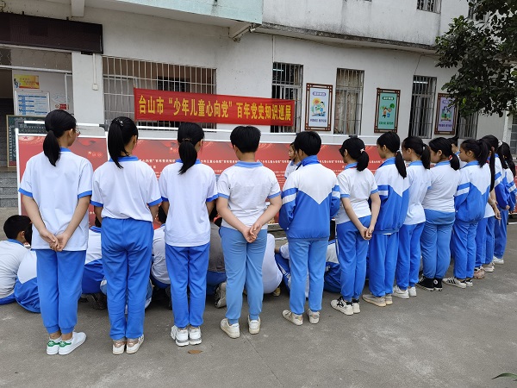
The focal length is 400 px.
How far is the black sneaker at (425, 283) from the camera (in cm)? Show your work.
Edge pixels: (417, 283), (434, 288)
Physical size across the line of sight ≈ 17.5 cm
Size in pixels = √((434 − 417)² + (288 − 283)²) = 18 px
Distance = focal length × physical size / size in pixels = 400 × 17.5 / 18 = 388.9 cm
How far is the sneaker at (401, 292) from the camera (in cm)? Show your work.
Edge pixels: (393, 290), (409, 296)
Physical size across the line of sight ≈ 16.6 cm
Size in pixels = √((409 − 393)² + (296 − 290)²) = 17 px
Distance = focal length × physical size / size in pixels = 400 × 16.6 / 17 = 390.6 cm
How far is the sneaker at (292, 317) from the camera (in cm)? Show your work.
Edge pixels: (282, 314), (303, 321)
Physical size across the line of sight ≈ 17.9 cm
Size in pixels = √((303 − 282)² + (321 − 314)²) = 22 px
Distance = focal length × physical size / size in pixels = 400 × 17.9 / 22 = 325.5 cm
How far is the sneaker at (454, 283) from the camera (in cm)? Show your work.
Edge pixels: (442, 279), (467, 285)
Physical size across the line of sight ≈ 25.6 cm
Size in pixels = √((467 − 442)² + (285 − 279)²) = 26 px
Distance = focal length × physical size / size in pixels = 400 × 25.6 / 26 = 393.8 cm
